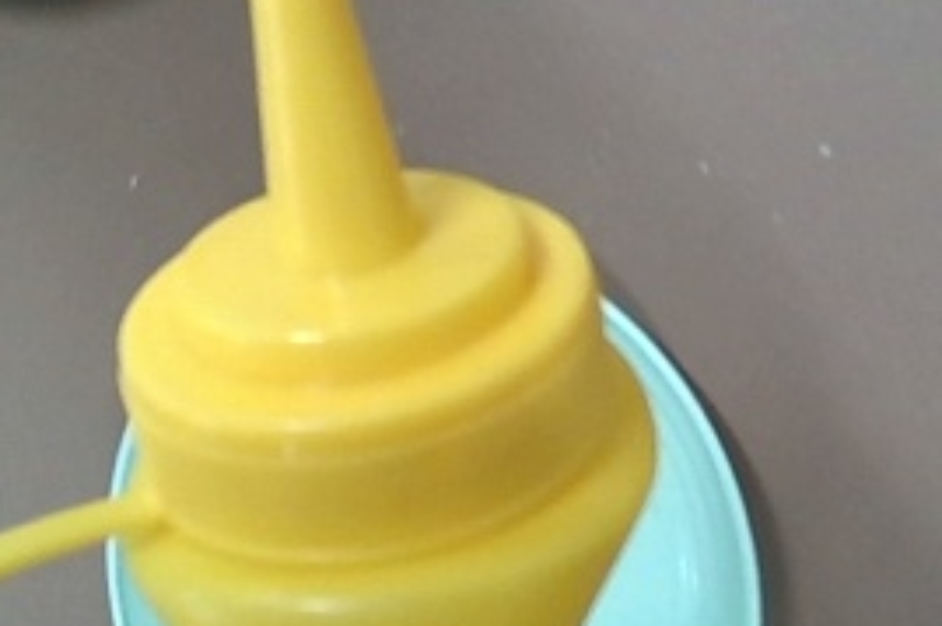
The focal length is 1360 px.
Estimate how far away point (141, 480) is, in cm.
10.4
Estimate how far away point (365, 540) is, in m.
0.096
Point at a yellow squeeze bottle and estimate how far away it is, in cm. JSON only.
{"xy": [390, 421], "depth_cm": 9.5}
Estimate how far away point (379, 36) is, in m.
0.403
